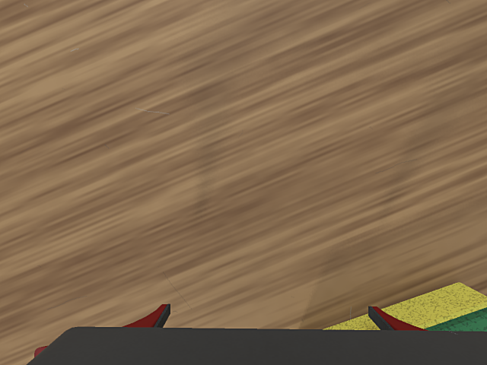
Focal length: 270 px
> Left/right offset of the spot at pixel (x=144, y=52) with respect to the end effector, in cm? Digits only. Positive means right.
-6.7
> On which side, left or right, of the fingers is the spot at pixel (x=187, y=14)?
left
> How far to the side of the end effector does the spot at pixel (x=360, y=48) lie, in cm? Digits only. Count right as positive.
+5.2
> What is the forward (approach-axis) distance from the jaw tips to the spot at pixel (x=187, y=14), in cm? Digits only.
1.9
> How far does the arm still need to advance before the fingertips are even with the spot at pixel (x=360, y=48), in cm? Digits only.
2.0
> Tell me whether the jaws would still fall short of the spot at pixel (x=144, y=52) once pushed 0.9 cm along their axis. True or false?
true
